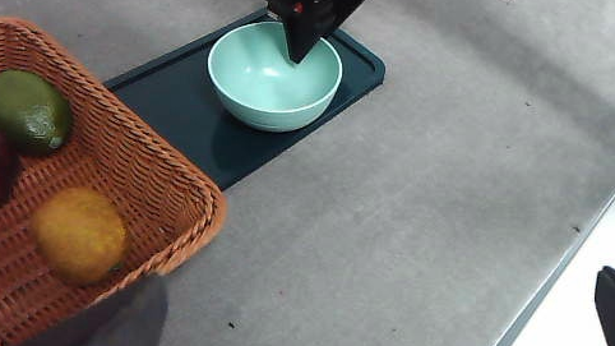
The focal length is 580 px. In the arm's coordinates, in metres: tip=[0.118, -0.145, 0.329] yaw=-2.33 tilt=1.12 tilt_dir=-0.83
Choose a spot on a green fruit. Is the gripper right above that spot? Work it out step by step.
Green fruit: at (24, 110)
Going straight down, the gripper lands: below the image
Error right in the image ≈ -0.246 m
Error up in the image ≈ 0.265 m
Image right, in the arm's axes = (cos(yaw), sin(yaw)) = (cos(-2.33), sin(-2.33)) = (-0.688, -0.725)
Image up, in the arm's axes = (-sin(yaw), cos(yaw)) = (0.725, -0.688)
Move = error right · image right + error up · image up = -0.246 · (-0.688, -0.725) + 0.265 · (0.725, -0.688) = (0.361, -0.004) m
Goal = tip + move = (0.118, -0.145) + (0.361, -0.004) = (0.479, -0.149) m
Length of the move = √(0.361² + (-0.004)²) = 0.361 m
Lined up (within 0.02 m)? 0.361 ≥ 0.02, so no
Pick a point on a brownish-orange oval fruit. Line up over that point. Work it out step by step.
Brownish-orange oval fruit: at (78, 236)
Going straight down, the gripper lands: below the image
Error right in the image ≈ -0.176 m
Error up in the image ≈ 0.164 m
Image right, in the arm's axes = (cos(yaw), sin(yaw)) = (cos(-2.33), sin(-2.33)) = (-0.688, -0.725)
Image up, in the arm's axes = (-sin(yaw), cos(yaw)) = (0.725, -0.688)
Move = error right · image right + error up · image up = -0.176 · (-0.688, -0.725) + 0.164 · (0.725, -0.688) = (0.240, 0.015) m
Goal = tip + move = (0.118, -0.145) + (0.240, 0.015) = (0.358, -0.130) m
Length of the move = √(0.240² + 0.015²) = 0.240 m
Lined up before moving (within 0.02 m)? 0.240 ≥ 0.02, so no
